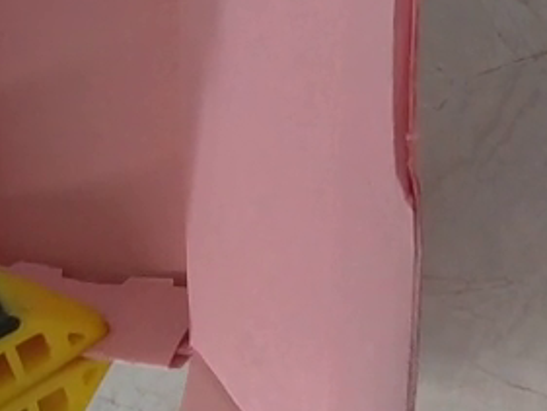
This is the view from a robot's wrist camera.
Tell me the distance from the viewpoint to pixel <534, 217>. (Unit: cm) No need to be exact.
Pixel <534, 217> sits about 20 centimetres away.

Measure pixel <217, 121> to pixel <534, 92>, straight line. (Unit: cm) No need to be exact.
Looks like 9 centimetres.

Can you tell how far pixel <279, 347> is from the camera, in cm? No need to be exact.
Around 17 centimetres.

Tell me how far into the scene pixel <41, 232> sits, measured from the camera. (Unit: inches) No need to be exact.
It's 11 inches away.

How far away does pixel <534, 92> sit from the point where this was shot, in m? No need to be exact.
Roughly 0.20 metres from the viewpoint.

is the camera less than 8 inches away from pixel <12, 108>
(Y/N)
N

